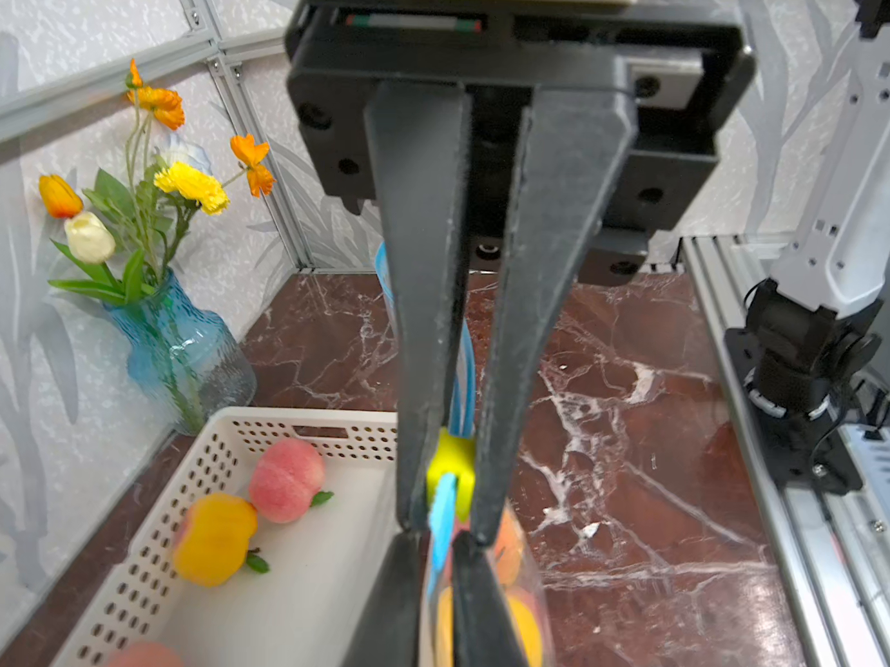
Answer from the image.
(1) the depth at the white perforated basket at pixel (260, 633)?
Solution: Approximately 39.6 cm.
(2) How far must the arm move sideways so the gripper is aligned with the white perforated basket?
Solution: 16.1 cm left or so.
(3) In the gripper's camera frame: up or down to point at the white perforated basket?
Solution: Down in the wrist-cam view.
